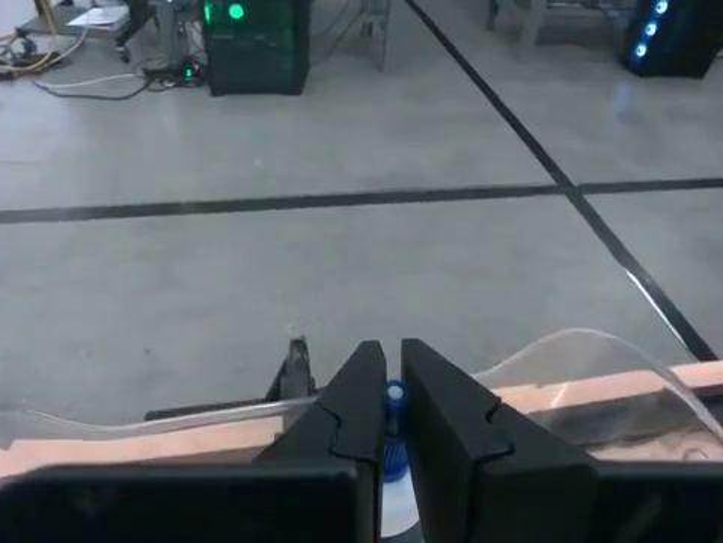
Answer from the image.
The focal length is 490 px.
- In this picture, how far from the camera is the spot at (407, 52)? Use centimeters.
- 314.7 cm
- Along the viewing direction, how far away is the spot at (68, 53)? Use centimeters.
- 274.6 cm
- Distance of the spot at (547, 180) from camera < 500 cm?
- yes
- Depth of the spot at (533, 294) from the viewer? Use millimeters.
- 1621 mm
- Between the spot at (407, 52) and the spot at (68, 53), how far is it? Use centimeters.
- 202.3 cm
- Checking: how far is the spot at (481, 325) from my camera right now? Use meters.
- 1.511 m
